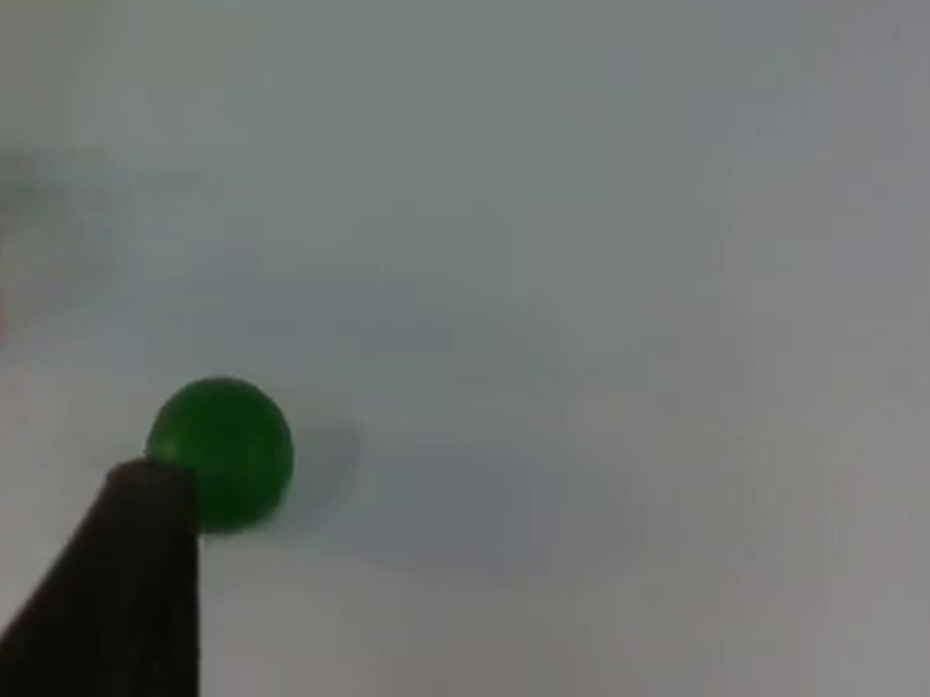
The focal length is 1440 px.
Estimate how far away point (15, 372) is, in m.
0.46
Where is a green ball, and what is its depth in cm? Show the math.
Position in the image: (217, 429)
Edges: (180, 389), (272, 510)
Size in pixels = √((272 − 180)² + (510 − 389)²) = 152 px
Actual size ≈ 4.4 cm
Depth = focal length × actual size ÷ size in pixels = 1440 × 4.4 ÷ 152 = 41.7 cm
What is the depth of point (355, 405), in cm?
45.5
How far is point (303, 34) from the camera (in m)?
0.54
